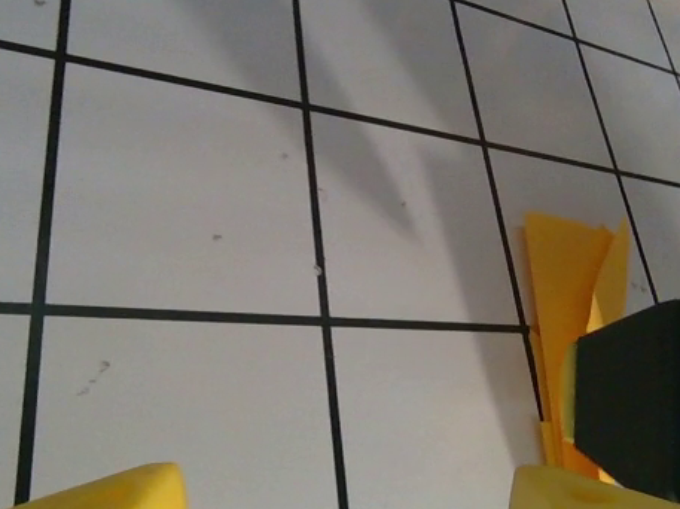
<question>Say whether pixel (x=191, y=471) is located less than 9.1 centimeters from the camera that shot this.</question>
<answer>No.</answer>
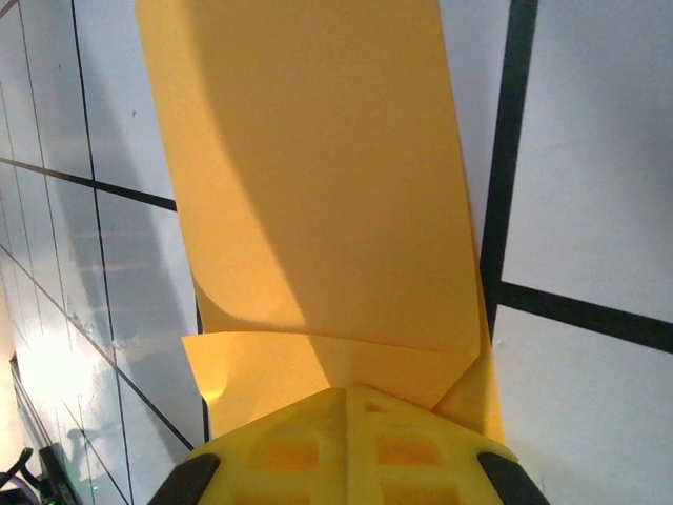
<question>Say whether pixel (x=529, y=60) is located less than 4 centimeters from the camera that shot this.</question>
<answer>No.</answer>
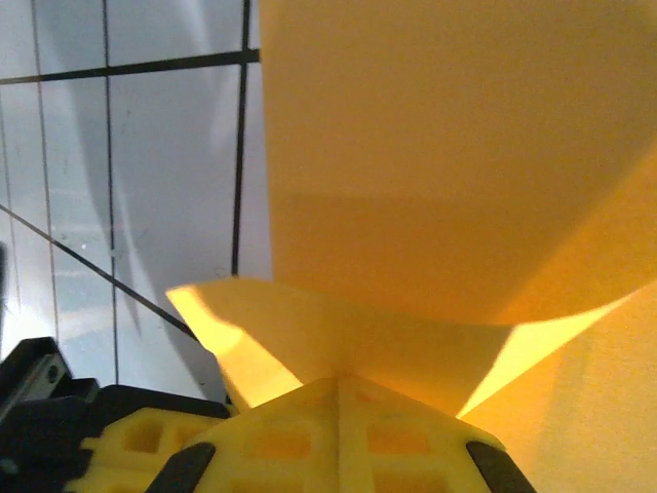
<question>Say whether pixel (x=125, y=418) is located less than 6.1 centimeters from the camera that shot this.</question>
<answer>No.</answer>
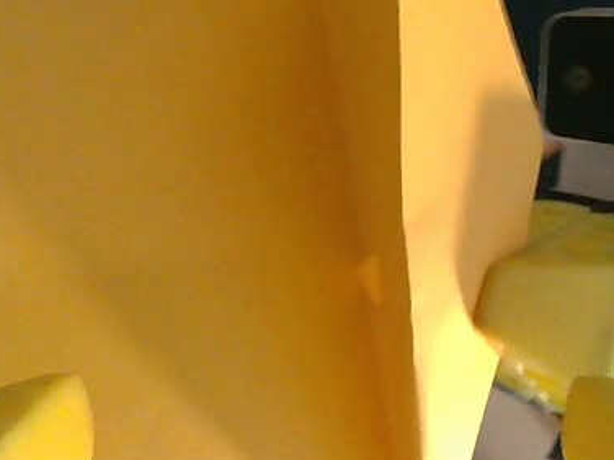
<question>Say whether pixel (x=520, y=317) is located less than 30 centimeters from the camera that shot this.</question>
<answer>Yes.</answer>
